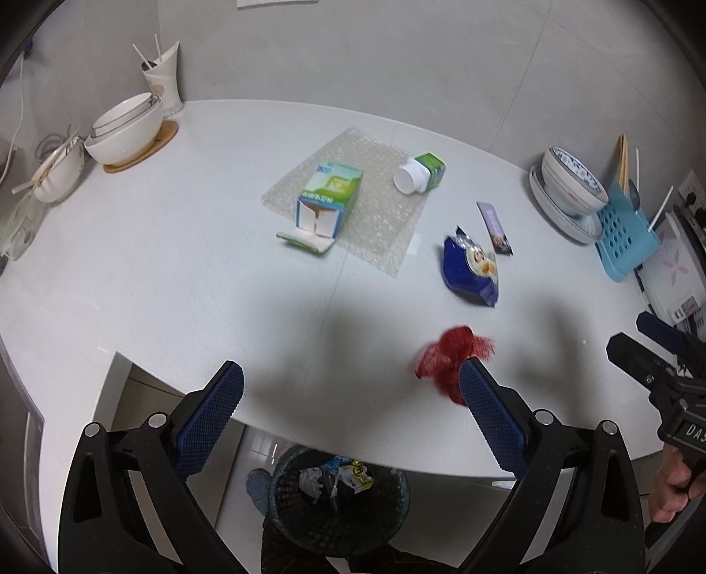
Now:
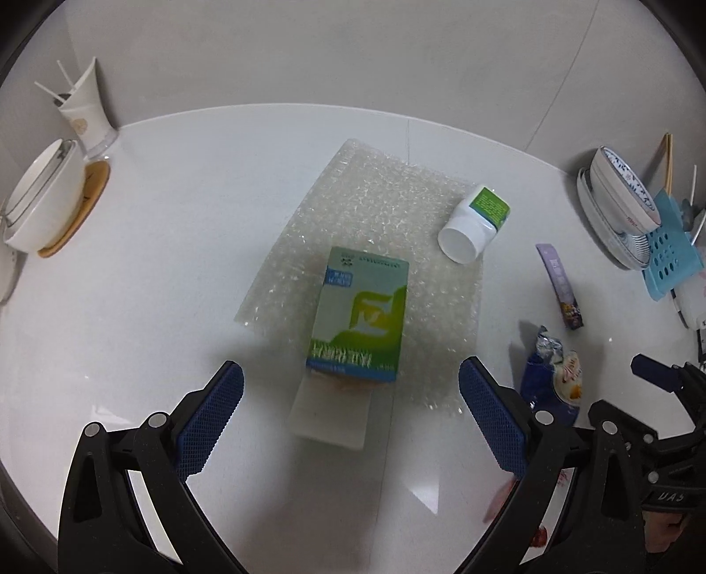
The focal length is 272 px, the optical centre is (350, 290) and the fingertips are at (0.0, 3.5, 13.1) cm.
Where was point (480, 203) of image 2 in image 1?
[422, 158]
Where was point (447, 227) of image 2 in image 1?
[399, 168]
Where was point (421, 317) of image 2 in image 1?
[374, 214]
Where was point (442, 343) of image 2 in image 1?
[387, 223]
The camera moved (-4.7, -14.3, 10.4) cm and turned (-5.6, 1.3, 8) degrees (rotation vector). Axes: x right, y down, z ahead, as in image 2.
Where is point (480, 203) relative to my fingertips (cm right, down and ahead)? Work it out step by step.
Match in image 1: (422, 158)
Lens distortion: too large to triangulate
Depth by eye ~ 19.7 cm
Right of the camera ~ 10.6 cm
Down from the camera ~ -7.1 cm
Offset = (right, down, depth) - fingertips = (10.6, -7.1, 19.7) - (0.0, 3.5, 13.1) = (10.6, -10.6, 6.6) cm
Between the fingers? no
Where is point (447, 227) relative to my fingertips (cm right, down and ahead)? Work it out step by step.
Match in image 1: (399, 168)
Lens distortion: too large to triangulate
Depth by eye ~ 19.8 cm
Right of the camera ~ 7.5 cm
Down from the camera ~ -4.8 cm
Offset = (right, down, depth) - fingertips = (7.5, -4.8, 19.8) - (0.0, 3.5, 13.1) = (7.5, -8.3, 6.7) cm
Between the fingers? no
